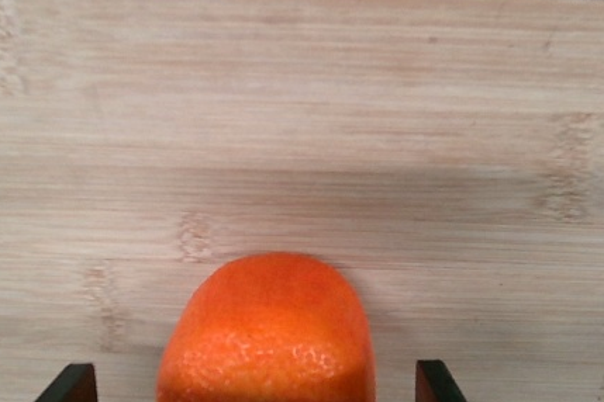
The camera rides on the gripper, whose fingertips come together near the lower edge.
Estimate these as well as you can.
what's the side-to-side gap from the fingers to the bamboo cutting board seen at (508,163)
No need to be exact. I'd say 8 cm right.
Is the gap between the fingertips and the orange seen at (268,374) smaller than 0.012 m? No.
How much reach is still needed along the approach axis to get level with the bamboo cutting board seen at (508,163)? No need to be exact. 2 cm forward.
